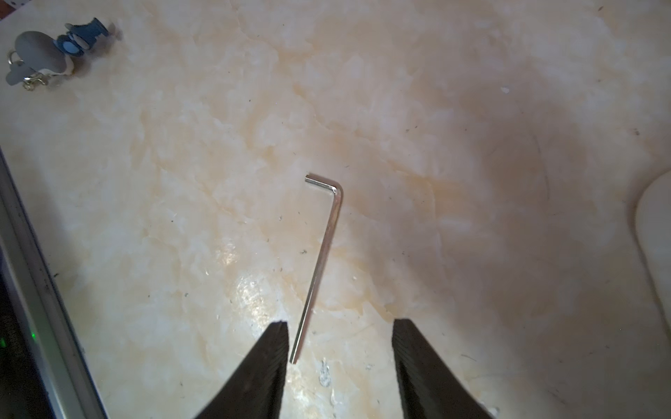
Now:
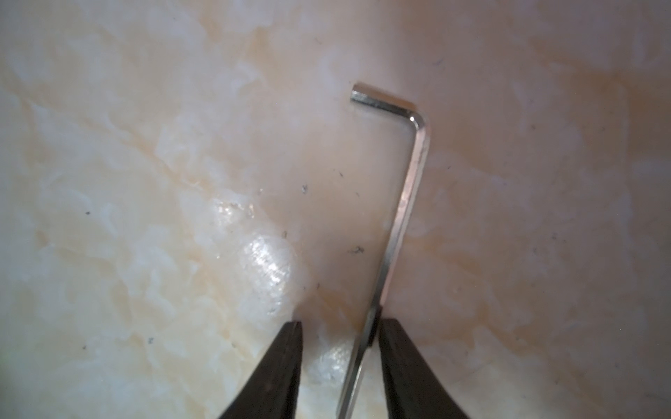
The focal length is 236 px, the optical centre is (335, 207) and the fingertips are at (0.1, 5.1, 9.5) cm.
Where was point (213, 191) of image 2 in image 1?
[236, 215]
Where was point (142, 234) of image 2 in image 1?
[196, 234]
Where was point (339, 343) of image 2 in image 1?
[289, 305]
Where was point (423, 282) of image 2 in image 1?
[336, 273]
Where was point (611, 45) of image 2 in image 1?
[423, 166]
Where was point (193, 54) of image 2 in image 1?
[238, 154]
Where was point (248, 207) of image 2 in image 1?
[252, 225]
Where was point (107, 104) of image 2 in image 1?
[195, 171]
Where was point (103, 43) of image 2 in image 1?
[200, 146]
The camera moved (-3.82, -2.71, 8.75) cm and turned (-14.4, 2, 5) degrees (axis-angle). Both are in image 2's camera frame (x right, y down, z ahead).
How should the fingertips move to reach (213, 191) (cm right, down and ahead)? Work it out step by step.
Same point in image 1: (236, 215)
Lens distortion: small
With the camera's turn undone = (236, 215) rotated by (14.4, -2, -5) degrees = (223, 164)
Disparity in y = 164 − 191 = -27 px
Pixels from centre = 164 − 207 = -43 px
Depth = (focal length × move down − pixels from centre × move ahead) ÷ disparity = (236 × (-2.71) − (-43) × 8.75) ÷ (-27) = (-639.56 − (-376.25)) ÷ (-27) = -263.31 ÷ (-27) = 9.8 cm
Right of the camera = (x − centre x) × depth ÷ focal length = (213 − 335) × 9.8 ÷ 236 = -5.1 cm
Down from the camera = (y − centre y) × depth ÷ focal length = (191 − 207) × 9.8 ÷ 236 = -0.7 cm
From the fingertips = (right, down, depth) − fingertips = (-5.1, -0.7, 9.8) − (0.1, 5.1, 9.5) = (-5.2, -5.8, 0.3) cm
Would the fingertips close on that exact spot? no
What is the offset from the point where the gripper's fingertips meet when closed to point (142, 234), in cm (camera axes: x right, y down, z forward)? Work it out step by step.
Same point in image 1: (196, 234)
Lens distortion: small
With the camera's turn undone = (196, 234) rotated by (14.4, -2, -5) degrees = (186, 187)
Disparity in y = 187 − 234 = -47 px
Pixels from centre = 187 − 207 = -20 px
Depth = (focal length × move down − pixels from centre × move ahead) ÷ disparity = (236 × (-2.71) − (-20) × 8.75) ÷ (-47) = (-639.56 − (-175)) ÷ (-47) = -464.56 ÷ (-47) = 9.9 cm
Right of the camera = (x − centre x) × depth ÷ focal length = (142 − 335) × 9.9 ÷ 236 = -8.1 cm
Down from the camera = (y − centre y) × depth ÷ focal length = (234 − 207) × 9.9 ÷ 236 = 1.1 cm
From the fingertips = (right, down, depth) − fingertips = (-8.1, 1.1, 9.9) − (0.1, 5.1, 9.5) = (-8.2, -4.0, 0.4) cm
Would the fingertips close on that exact spot? no
